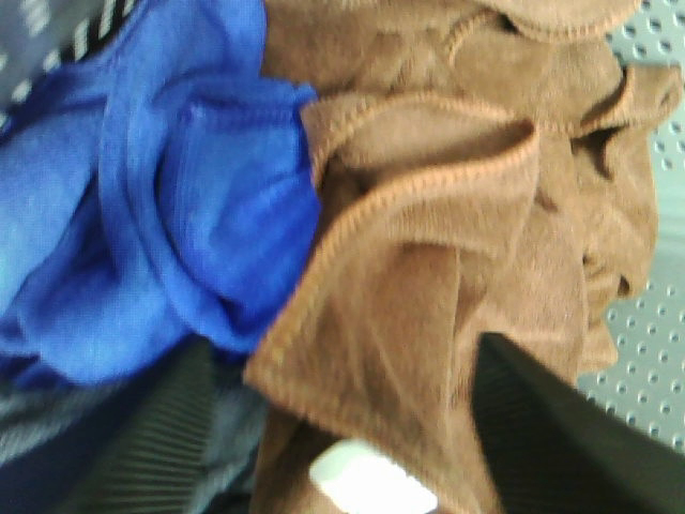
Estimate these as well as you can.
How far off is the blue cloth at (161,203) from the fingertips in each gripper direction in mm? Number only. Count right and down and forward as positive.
(-47, -30, 34)

